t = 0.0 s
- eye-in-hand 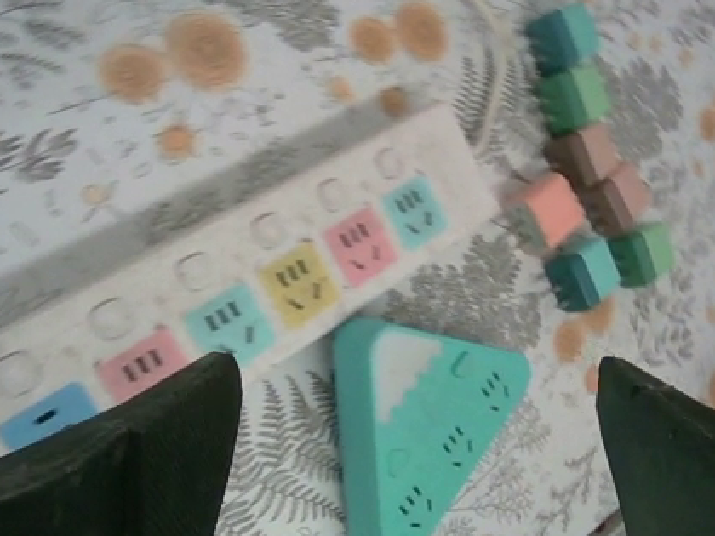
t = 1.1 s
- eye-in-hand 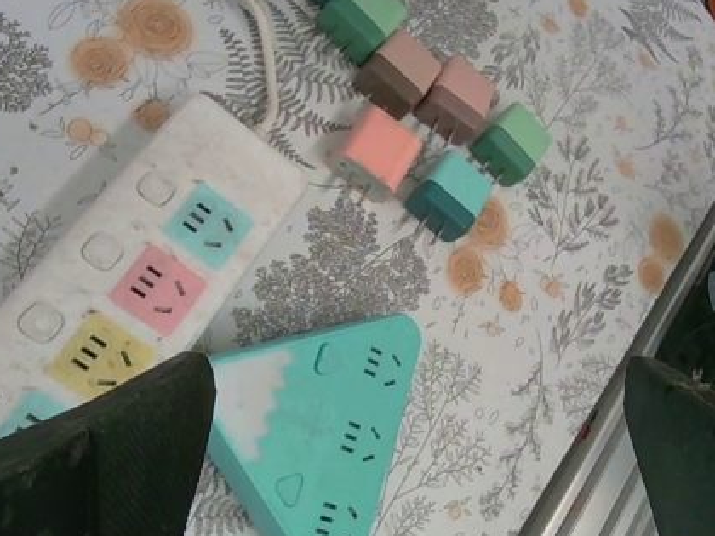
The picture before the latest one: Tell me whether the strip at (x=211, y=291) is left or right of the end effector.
left
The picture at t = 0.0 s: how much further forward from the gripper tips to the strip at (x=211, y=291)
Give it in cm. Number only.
11.4
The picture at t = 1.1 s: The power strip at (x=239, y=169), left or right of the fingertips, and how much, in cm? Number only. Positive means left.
+9.5
